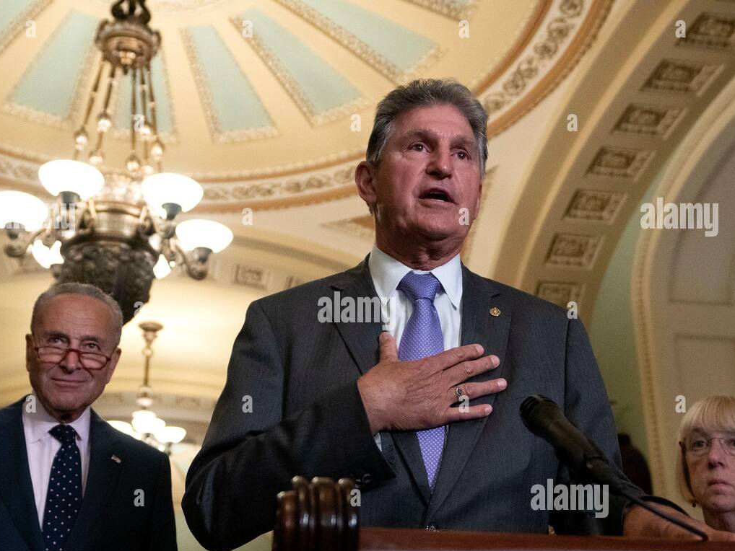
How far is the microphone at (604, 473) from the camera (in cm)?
128.7
